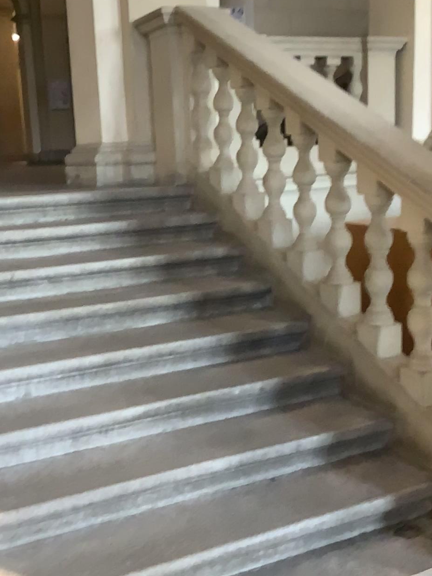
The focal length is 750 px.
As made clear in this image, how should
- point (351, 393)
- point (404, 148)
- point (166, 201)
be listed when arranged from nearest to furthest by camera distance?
point (404, 148) < point (351, 393) < point (166, 201)

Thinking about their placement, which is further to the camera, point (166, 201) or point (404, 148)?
point (166, 201)

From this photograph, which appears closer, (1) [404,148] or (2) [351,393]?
(1) [404,148]

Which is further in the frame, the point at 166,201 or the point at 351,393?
the point at 166,201

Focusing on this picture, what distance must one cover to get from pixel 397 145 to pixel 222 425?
4.31ft

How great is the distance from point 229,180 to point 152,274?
81 cm

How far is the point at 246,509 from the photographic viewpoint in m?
2.64

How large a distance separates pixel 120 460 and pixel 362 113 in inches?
68.9

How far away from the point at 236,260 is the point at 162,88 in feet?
4.29

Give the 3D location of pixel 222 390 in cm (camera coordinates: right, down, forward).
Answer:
(3, 43, 317)

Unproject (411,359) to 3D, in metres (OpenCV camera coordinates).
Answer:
(0.78, 0.28, 3.02)

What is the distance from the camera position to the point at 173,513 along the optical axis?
2604mm

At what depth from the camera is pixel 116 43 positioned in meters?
4.87

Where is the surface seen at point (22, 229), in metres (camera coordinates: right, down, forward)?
(-1.02, -0.31, 3.89)

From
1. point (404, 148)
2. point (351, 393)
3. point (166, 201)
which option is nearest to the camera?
point (404, 148)

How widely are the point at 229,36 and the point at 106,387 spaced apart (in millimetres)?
1959

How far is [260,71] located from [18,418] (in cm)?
198

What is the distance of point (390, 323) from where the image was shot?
10.2 ft

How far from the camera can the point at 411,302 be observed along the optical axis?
299cm

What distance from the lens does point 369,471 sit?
2.93m

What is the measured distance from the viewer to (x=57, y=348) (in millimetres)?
3180

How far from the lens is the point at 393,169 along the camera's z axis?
294 centimetres

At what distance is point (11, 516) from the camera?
8.07 feet
